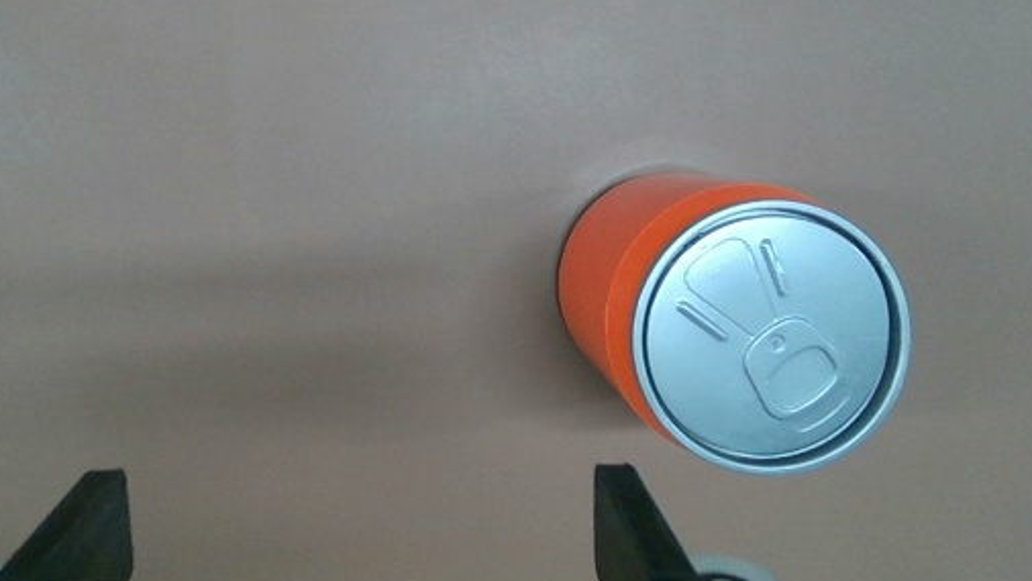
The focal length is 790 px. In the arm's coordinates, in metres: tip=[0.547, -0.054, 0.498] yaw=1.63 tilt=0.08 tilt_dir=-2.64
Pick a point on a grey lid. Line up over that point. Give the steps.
Grey lid: at (769, 329)
Going straight down, the gripper lands at: (417, 233)
Offset right in the image ≈ 0.214 m
Offset up in the image ≈ -0.041 m
Image right, in the arm's axes = (cos(yaw), sin(yaw)) = (cos(1.63), sin(1.63)) = (-0.059, 0.998)
Image up, in the arm's axes = (-sin(yaw), cos(yaw)) = (-0.998, -0.059)
Move = offset right * image right + offset up * image up = 0.214 * (-0.059, 0.998) + (-0.041) * (-0.998, -0.059) = (0.028, 0.216) m
Goal = tip + move = (0.547, -0.054) + (0.028, 0.216) = (0.575, 0.162) m
Distance to move = sqrt(0.028^2 + 0.216^2) = 0.218 m
Lined up to begin with (within 0.02 m)? 0.218 >= 0.02, so no
